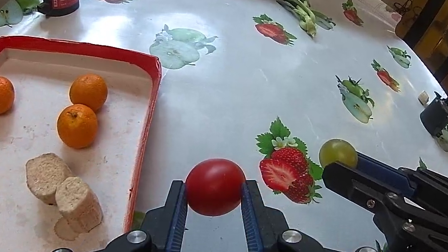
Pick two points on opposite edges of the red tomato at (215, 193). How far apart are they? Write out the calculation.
True size ≈ 3.0 cm
Edges: (215, 159), (215, 216)
Size in the image = 216 - 159 = 57 px
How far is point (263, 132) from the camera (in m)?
0.255
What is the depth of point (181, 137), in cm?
22.9
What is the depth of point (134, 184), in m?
0.161
